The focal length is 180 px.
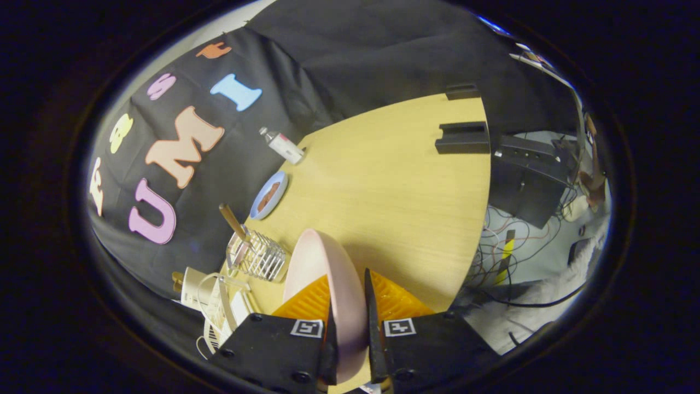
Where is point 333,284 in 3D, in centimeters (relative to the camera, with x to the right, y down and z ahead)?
(-1.2, 5.2, 9.2)

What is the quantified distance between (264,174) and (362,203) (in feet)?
2.466

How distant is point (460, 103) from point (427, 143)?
0.154 m

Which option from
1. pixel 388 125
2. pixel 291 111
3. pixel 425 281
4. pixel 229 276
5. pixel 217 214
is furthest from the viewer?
pixel 291 111

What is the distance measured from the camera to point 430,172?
0.221 metres

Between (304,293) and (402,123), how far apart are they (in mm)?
388

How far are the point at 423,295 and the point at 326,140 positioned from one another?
625mm

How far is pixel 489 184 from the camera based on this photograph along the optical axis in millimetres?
152

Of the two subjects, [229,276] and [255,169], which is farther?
[255,169]

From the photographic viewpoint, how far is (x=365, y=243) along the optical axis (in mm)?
224

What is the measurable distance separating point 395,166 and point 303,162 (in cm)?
43.8

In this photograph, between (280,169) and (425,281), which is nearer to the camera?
(425,281)

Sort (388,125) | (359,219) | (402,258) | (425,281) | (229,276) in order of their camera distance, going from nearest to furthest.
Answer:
1. (425,281)
2. (402,258)
3. (359,219)
4. (388,125)
5. (229,276)

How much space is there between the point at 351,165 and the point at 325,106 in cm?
80.1

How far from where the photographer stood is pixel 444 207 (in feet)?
0.586

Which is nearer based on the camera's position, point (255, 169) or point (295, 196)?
point (295, 196)

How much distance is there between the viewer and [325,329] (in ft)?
0.210

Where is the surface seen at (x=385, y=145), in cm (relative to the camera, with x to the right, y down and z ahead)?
(6.1, -13.3, 33.4)

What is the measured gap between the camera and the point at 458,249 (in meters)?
0.141

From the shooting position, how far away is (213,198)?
0.680 metres

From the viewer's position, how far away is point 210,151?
0.624 meters

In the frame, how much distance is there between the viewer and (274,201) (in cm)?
49.5

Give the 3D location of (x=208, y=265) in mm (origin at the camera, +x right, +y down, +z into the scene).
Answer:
(-791, 376, 665)
